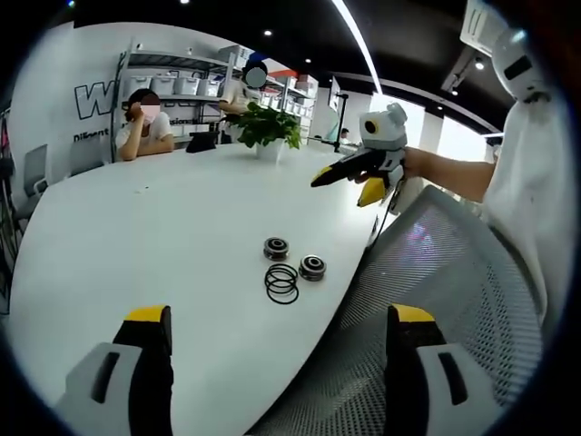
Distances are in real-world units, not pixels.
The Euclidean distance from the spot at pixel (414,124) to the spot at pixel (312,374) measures 607 cm.
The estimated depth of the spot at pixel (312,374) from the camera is 16 cm.
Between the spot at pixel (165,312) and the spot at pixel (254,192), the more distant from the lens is the spot at pixel (254,192).
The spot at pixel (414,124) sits 407 cm from the camera.
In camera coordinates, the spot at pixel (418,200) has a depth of 31 cm.
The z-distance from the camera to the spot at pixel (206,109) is 253 cm.
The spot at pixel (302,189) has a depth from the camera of 64 cm.
